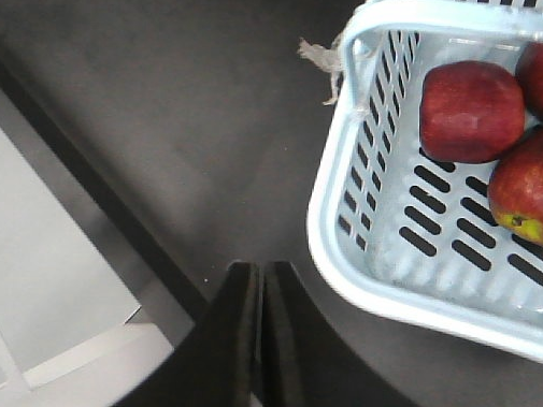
what is distance of the spot at pixel (440, 31) to the camera
[mm] A rough figure will do. -> 218
how far is the spot at pixel (287, 49) from the spot at pixel (2, 119) in real life
[mm] A rough figure will do. -> 294
Looking at this photo, is the spot at pixel (2, 119) or the spot at pixel (496, 1) farther from where the picture was taken? -> spot at pixel (2, 119)
the depth at the spot at pixel (146, 110) in mm? A rough figure will do. -> 525
